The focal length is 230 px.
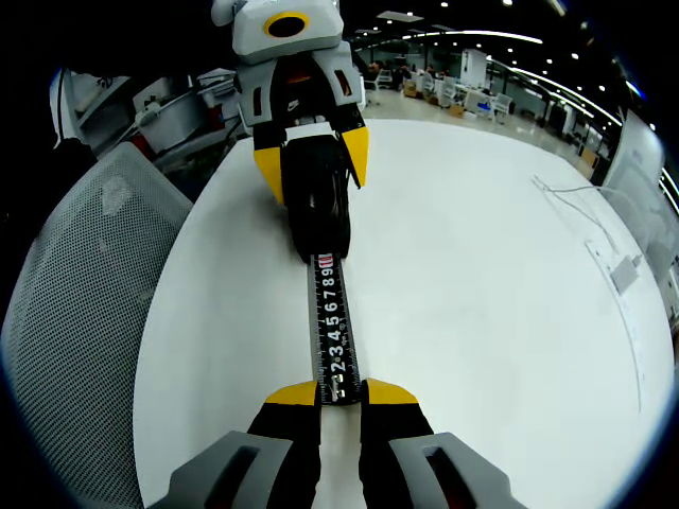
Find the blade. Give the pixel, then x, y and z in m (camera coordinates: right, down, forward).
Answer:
(330, 333), at (-0.007, 0.038, 0.132)

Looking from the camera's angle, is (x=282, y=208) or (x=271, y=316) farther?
(x=282, y=208)

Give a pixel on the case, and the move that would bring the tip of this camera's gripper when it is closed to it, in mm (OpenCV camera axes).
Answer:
[316, 202], offset (-23, -110, 30)

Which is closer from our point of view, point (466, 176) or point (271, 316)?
point (271, 316)

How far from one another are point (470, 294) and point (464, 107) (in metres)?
4.705

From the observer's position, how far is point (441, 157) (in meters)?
0.287

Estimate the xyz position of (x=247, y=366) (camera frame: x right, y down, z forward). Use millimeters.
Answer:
(-64, 65, 132)

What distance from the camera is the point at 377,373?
0.413 feet

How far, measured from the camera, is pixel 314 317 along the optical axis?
143 millimetres

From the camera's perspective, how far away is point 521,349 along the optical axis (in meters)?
0.120

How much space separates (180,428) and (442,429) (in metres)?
0.178

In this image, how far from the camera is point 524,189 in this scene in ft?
0.778

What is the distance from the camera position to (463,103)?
2.945m

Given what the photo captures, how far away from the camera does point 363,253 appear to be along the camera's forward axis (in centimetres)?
18.1

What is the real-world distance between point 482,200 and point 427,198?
73 mm

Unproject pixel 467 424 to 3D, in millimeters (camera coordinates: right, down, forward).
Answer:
(77, 95, 98)

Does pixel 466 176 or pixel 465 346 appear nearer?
pixel 465 346

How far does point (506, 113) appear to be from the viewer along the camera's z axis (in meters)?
2.966

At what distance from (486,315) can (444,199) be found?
134 millimetres
